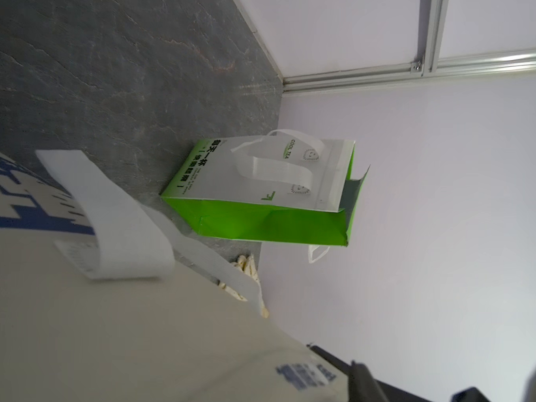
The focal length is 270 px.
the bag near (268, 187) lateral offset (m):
0.046 left
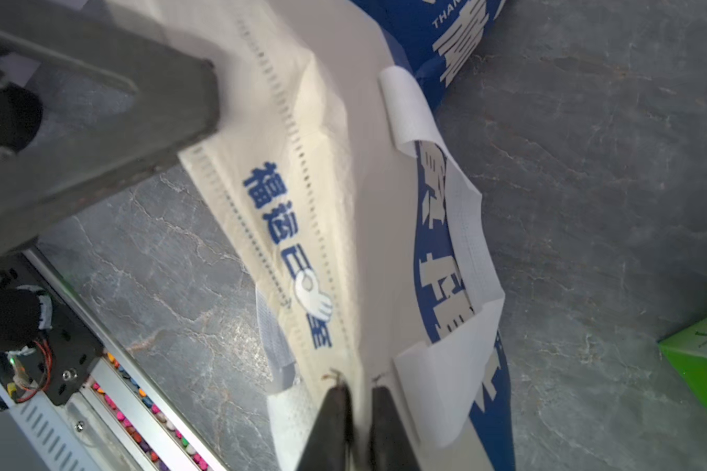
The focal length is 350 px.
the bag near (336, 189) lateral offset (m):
0.005 left
